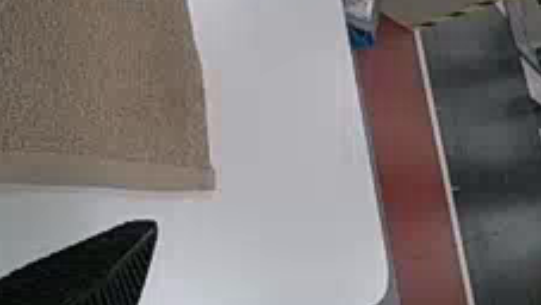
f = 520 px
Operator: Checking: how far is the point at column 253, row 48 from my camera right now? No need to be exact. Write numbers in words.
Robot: Eighteen inches
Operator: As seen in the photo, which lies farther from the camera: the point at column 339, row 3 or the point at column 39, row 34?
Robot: The point at column 339, row 3
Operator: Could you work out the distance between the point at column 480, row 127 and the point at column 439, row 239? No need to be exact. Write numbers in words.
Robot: Sixty inches
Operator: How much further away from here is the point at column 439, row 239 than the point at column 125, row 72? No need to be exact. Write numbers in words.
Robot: Ninety-six inches
